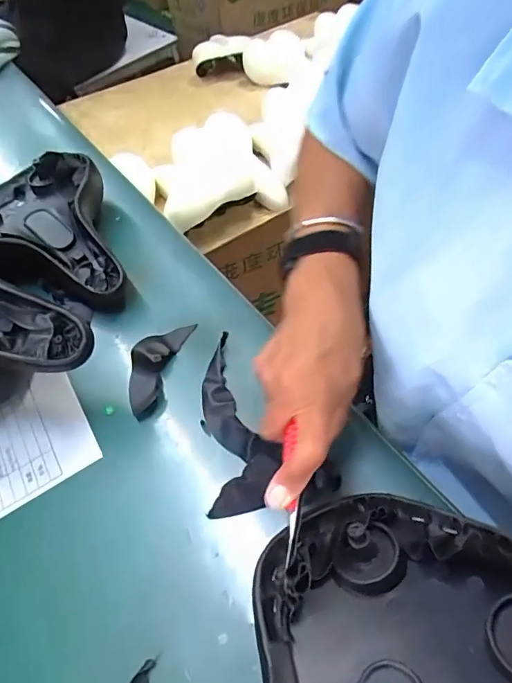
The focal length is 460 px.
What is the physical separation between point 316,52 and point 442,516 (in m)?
1.148

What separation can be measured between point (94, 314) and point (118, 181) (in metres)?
0.250

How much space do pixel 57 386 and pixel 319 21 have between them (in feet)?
3.882

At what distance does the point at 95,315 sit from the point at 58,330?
0.444 feet

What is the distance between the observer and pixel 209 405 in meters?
0.402

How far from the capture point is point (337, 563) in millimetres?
274

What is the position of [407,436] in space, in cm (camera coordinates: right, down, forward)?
(12.5, 7.8, 37.6)

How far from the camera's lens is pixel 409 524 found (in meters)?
0.290

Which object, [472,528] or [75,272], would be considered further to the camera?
[75,272]

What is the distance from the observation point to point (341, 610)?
264 mm

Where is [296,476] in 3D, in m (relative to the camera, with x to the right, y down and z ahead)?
(0.024, 0.079, 0.268)

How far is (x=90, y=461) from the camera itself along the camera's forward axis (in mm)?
390

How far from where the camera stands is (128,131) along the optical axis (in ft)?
3.476

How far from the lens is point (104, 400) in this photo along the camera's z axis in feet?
1.389

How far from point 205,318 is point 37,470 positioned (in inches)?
8.04

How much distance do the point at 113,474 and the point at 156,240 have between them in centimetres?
28.6

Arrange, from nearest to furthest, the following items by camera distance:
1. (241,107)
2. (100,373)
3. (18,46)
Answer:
(100,373)
(18,46)
(241,107)

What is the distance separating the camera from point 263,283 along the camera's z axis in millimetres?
1016

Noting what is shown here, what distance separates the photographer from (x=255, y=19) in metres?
1.654

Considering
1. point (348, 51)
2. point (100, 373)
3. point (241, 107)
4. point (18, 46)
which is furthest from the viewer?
point (241, 107)

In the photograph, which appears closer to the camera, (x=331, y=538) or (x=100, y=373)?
(x=331, y=538)

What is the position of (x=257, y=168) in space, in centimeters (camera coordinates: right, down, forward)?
(0.3, -32.5, 85.6)
